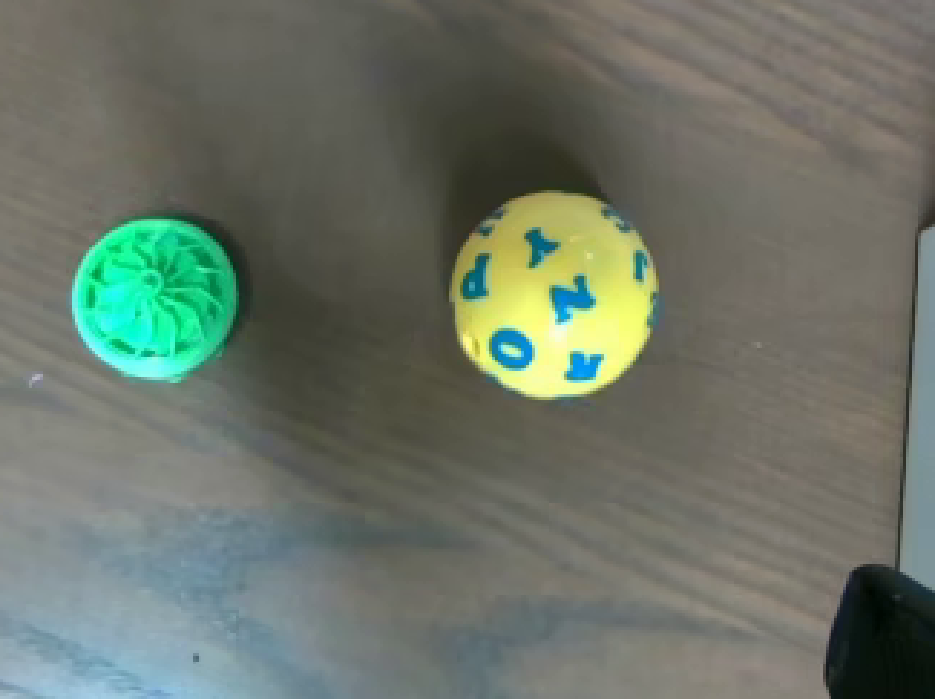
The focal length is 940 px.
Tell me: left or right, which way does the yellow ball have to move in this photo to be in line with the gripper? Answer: left
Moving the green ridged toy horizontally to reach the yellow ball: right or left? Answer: right
